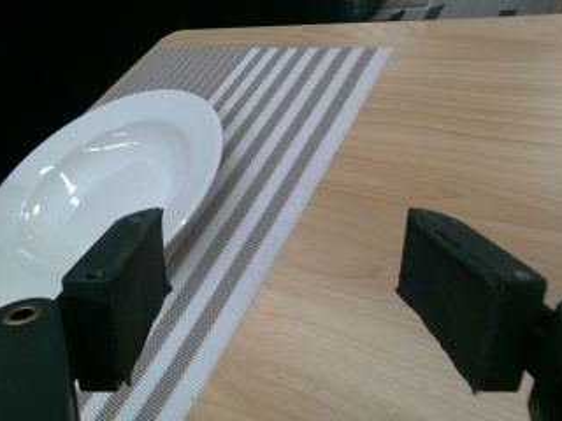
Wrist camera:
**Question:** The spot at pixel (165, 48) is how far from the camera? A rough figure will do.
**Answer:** Around 469 mm.

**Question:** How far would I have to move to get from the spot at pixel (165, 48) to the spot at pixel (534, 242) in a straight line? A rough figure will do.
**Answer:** Somewhere around 441 mm.

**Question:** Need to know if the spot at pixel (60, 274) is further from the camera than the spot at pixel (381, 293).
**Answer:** Yep

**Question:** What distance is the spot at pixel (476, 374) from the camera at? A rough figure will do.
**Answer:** Somewhere near 76 mm.

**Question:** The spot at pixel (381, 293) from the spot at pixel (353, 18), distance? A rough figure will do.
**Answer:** approx 1351 mm

